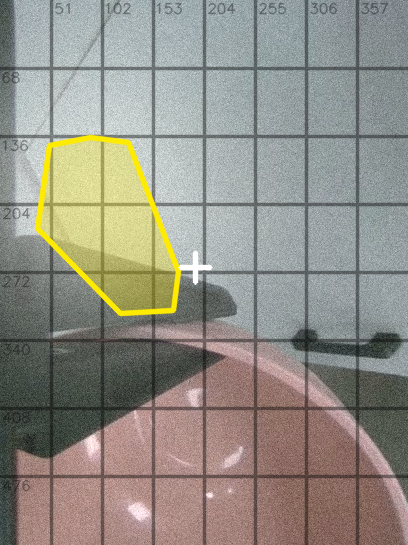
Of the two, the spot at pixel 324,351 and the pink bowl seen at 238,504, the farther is the spot at pixel 324,351.
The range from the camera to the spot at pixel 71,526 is 15 cm.
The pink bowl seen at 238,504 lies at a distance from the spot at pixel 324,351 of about 21 cm.
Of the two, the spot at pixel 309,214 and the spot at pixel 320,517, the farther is the spot at pixel 309,214.
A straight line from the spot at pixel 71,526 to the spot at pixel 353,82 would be 30 cm long.
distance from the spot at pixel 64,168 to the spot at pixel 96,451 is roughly 52 cm
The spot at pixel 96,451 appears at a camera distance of 16 cm.
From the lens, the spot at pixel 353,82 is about 25 cm away.
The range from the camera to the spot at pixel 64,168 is 59 cm.
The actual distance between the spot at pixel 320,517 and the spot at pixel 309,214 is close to 24 cm.
